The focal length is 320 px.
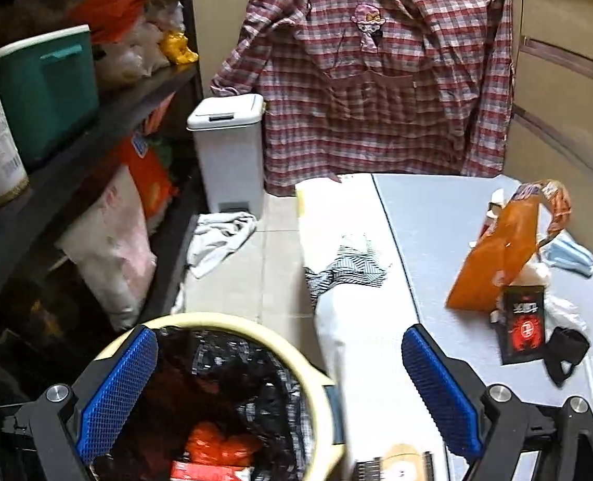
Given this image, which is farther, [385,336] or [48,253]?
[48,253]

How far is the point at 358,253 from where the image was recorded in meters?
0.400

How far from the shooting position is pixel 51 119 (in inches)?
11.99

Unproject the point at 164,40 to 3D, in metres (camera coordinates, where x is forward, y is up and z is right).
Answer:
(0.766, 0.602, -0.389)

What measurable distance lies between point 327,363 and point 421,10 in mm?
829

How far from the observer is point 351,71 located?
879 millimetres

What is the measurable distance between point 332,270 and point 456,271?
0.171 meters

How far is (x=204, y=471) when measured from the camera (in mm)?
393

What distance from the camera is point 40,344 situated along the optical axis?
1.288 ft

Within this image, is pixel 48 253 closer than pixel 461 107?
Yes

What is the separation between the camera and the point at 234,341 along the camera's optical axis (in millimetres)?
352

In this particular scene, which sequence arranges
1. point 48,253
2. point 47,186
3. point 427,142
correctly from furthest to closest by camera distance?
point 427,142, point 48,253, point 47,186

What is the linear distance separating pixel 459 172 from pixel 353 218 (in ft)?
1.883

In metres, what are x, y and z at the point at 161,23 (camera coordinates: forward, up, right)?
(0.742, 0.661, -0.400)

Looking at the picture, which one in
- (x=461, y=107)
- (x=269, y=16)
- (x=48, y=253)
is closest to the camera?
(x=48, y=253)

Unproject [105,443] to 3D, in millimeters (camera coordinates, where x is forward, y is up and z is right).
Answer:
(63, -56, -51)

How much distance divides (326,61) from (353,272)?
770mm

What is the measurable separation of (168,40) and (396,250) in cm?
87.2

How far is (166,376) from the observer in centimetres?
36.6

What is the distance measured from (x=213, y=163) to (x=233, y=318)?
601mm

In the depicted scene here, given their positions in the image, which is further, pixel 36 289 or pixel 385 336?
pixel 36 289

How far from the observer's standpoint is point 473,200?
522mm

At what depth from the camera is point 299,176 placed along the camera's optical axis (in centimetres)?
109.7
